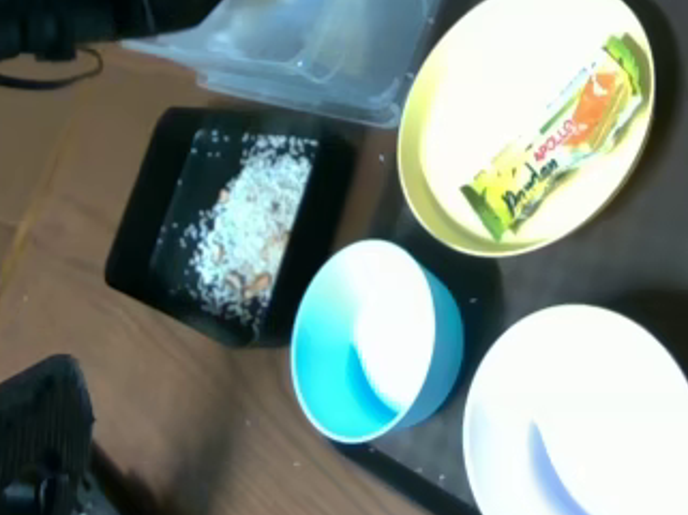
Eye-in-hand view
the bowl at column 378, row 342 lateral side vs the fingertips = left
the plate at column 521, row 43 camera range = 466 millimeters
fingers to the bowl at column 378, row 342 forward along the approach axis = 298 millimeters
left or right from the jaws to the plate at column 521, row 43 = right
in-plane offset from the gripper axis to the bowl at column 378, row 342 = left: 21 millimeters; down: 232 millimeters
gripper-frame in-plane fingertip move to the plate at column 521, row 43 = right: 74 millimeters; down: 53 millimeters
